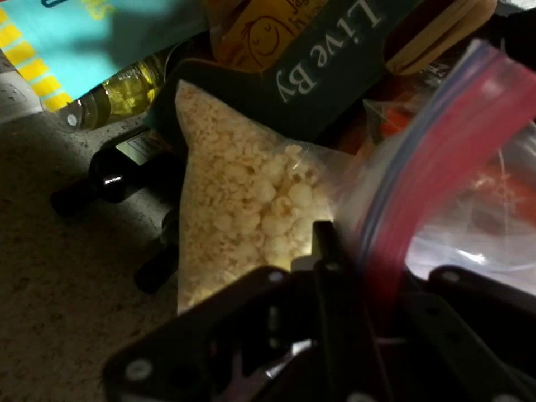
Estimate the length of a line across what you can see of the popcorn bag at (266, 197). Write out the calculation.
Real size ≈ 9.1 cm
Edge pixels: (181, 199), (328, 197)
Apparent size = sqrt((328 - 181)^2 + (199 - 197)^2) = 147 px
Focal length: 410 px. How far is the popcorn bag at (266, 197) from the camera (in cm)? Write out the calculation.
Distance = focal length * real size / apparent size = 410 * 9.1 / 147 = 25.4 cm
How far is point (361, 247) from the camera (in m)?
0.131
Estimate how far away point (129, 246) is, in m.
0.514
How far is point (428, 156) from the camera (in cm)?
12.2
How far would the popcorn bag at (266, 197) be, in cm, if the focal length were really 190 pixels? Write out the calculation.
Distance = focal length * real size / apparent size = 190 * 9.1 / 147 = 11.8 cm
